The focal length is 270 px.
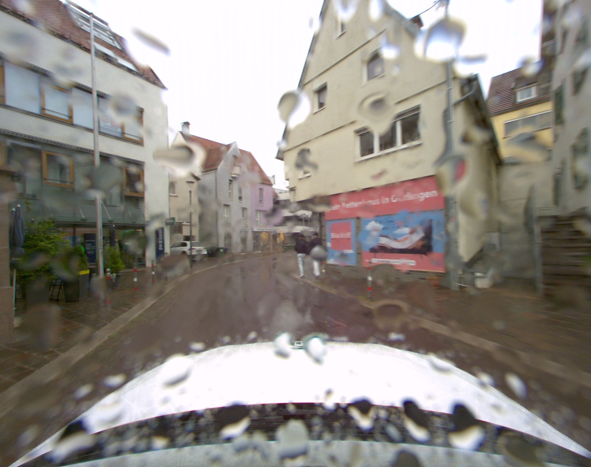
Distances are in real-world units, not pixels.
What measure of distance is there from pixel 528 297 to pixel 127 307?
28.7 feet

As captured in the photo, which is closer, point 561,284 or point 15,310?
point 15,310

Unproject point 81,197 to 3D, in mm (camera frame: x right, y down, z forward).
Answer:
(-10823, -1788, 13702)

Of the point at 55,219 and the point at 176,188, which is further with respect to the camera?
the point at 176,188

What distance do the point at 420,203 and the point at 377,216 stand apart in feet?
5.19

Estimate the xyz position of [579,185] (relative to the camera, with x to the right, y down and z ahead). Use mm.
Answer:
(7755, -1285, 7263)

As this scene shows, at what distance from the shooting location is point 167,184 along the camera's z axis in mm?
17041

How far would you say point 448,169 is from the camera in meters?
7.06

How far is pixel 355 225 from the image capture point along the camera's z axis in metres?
10.2

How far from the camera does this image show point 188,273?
12.7 m

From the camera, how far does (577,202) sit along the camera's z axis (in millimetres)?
7564

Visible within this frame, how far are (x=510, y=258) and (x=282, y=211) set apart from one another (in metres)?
49.2

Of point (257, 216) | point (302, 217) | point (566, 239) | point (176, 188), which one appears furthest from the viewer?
point (302, 217)

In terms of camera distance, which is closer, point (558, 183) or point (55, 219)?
point (55, 219)

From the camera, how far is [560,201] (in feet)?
35.0

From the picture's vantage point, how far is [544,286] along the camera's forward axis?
18.9 feet

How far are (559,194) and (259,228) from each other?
28890mm

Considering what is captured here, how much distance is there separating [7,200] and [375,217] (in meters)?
9.01

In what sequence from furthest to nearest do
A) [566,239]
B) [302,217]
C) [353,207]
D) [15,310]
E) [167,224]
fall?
1. [302,217]
2. [167,224]
3. [353,207]
4. [566,239]
5. [15,310]

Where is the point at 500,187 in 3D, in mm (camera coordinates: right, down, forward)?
(12247, -2670, 15889)

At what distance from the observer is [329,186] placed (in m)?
11.0

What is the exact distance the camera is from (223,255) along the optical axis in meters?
27.7

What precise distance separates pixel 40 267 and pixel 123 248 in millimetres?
12744
